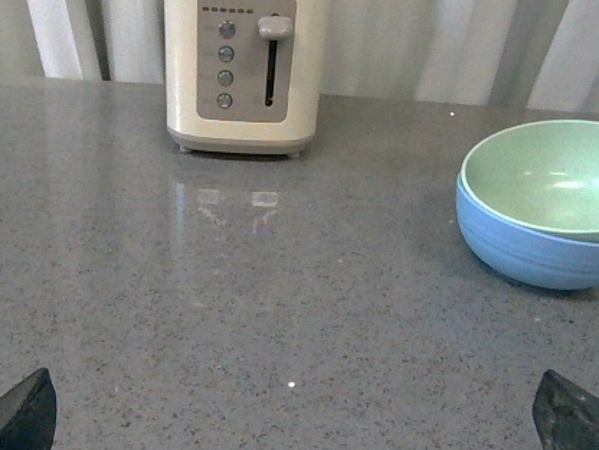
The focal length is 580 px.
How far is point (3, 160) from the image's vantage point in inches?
20.93

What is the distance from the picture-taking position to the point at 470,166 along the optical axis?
17.22 inches

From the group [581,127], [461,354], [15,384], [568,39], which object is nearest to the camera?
[15,384]

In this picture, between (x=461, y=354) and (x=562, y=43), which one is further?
(x=562, y=43)

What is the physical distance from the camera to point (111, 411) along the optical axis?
0.27 meters

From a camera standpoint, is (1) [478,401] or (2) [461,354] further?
(2) [461,354]

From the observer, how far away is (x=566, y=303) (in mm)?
401

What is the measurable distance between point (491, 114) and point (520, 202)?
36.7 centimetres

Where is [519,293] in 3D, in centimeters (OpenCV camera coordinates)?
(14.8, 4.7, 40.6)

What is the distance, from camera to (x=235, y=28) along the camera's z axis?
509 millimetres

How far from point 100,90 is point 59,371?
21.55 inches

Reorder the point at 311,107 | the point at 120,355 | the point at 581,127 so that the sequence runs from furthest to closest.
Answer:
1. the point at 311,107
2. the point at 581,127
3. the point at 120,355

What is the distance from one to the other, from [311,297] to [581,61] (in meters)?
0.59

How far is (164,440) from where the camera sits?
0.858 ft

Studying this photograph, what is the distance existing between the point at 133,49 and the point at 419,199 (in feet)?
1.49

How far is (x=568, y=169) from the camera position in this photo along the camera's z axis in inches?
18.10

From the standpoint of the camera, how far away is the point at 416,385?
1.037 feet

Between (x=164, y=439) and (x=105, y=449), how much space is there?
0.03 meters

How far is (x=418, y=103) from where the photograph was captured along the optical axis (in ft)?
2.67

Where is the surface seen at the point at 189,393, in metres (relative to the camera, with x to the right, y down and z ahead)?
(-0.058, 0.088, 0.291)

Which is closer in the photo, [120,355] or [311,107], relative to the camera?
[120,355]

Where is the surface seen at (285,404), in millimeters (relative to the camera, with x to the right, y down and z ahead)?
(-7, 93, 292)

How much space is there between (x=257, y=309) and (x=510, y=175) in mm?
231
